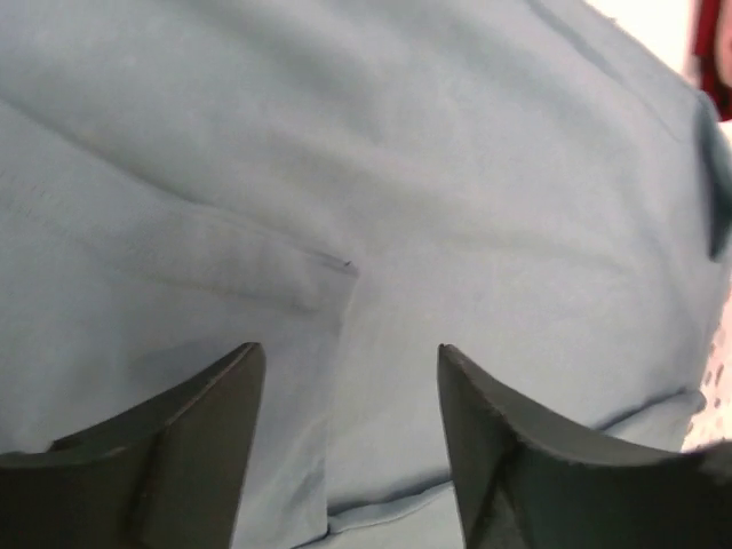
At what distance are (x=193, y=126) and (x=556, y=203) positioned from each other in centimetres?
20.2

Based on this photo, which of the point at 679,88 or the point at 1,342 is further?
the point at 679,88

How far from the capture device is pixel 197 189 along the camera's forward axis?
0.504 ft

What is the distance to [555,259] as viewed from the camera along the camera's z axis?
270 mm

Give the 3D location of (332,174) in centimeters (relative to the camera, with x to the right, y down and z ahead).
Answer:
(-1.7, -4.2, 18.0)

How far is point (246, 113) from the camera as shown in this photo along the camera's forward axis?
0.158 m

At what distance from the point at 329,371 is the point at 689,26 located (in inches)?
13.27

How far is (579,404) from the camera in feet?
1.034

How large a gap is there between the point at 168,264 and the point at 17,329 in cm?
4.7

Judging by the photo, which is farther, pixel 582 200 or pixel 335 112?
pixel 582 200

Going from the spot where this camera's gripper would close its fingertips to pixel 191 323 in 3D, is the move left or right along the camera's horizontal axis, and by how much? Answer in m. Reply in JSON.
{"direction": "left", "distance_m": 0.058}

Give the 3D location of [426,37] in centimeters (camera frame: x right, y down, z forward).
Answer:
(2.3, -10.5, 19.2)

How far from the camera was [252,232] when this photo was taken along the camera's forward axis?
0.167 meters

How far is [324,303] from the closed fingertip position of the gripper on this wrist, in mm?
45

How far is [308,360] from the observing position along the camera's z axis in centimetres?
19.0

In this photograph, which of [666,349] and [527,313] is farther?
[666,349]

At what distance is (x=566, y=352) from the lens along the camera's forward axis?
0.295 metres

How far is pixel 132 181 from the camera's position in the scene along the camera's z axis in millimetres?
143

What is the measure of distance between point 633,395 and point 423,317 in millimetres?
243

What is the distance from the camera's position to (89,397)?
0.147 meters

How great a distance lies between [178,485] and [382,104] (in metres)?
0.158

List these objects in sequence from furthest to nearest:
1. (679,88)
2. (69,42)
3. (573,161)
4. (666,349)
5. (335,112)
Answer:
(666,349) → (679,88) → (573,161) → (335,112) → (69,42)

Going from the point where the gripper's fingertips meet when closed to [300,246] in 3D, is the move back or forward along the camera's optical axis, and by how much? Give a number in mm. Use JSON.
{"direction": "forward", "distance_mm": 30}

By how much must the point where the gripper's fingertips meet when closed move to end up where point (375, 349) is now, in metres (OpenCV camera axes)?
(0.009, 0.009, 0.059)

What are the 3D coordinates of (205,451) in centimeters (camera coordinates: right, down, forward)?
(-3.6, 3.7, 9.6)

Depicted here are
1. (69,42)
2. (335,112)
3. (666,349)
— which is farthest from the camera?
(666,349)

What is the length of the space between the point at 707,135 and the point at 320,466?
0.378 metres
